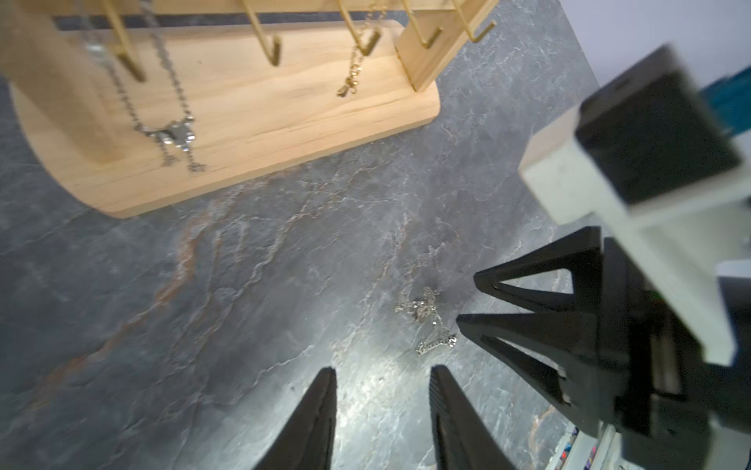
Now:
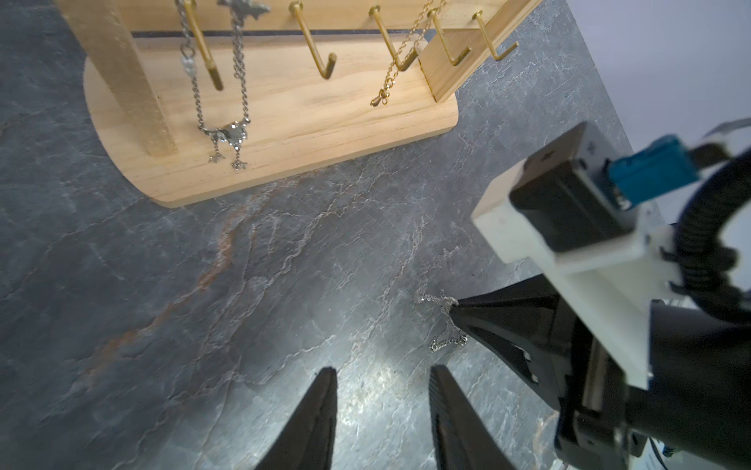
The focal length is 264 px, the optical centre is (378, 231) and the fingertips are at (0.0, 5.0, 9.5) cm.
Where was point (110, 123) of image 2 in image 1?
[39, 128]
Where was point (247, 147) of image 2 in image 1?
[204, 147]
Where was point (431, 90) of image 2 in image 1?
[409, 79]
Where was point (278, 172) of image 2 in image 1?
[242, 174]
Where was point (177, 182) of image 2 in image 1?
[126, 189]
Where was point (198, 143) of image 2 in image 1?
[149, 146]
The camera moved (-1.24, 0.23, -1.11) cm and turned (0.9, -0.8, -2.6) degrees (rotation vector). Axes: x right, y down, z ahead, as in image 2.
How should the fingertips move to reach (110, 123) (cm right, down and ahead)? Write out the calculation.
Match in image 1: (39, 128)
Lens distortion: small
With the camera's turn undone = (39, 128) rotated by (-0.9, 0.8, 2.6) degrees = (55, 120)
Disparity in x = 55 - 110 = -55 px
Pixels from centre = 55 - 378 = -323 px
Depth = (focal length · move right - pixels from centre · move ahead) / disparity = (264 · (-1.24) - (-323) · (-1.11)) / (-55) = (-327.36 - 358.53) / (-55) = -685.89 / (-55) = 12.5 cm
Right of the camera ≈ -12.7 cm
Down from the camera ≈ -4.8 cm
Offset = (right, down, depth) - fingertips = (-12.7, -4.8, 12.5) - (0.0, 5.0, 9.5) = (-12.7, -9.8, 3.0) cm
Would closing now pinch that exact spot? no
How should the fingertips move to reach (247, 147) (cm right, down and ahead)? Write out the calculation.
Match in image 1: (204, 147)
Lens distortion: small
With the camera's turn undone = (204, 147) rotated by (-0.9, 0.8, 2.6) degrees = (214, 145)
Disparity in x = 214 - 247 = -33 px
Pixels from centre = 214 - 378 = -164 px
Depth = (focal length · move right - pixels from centre · move ahead) / disparity = (264 · (-1.24) - (-164) · (-1.11)) / (-33) = (-327.36 - 182.04) / (-33) = -509.4 / (-33) = 15.4 cm
Right of the camera ≈ -7.7 cm
Down from the camera ≈ -4.6 cm
Offset = (right, down, depth) - fingertips = (-7.7, -4.6, 15.4) - (0.0, 5.0, 9.5) = (-7.7, -9.6, 5.9) cm
Would closing now pinch that exact spot? no
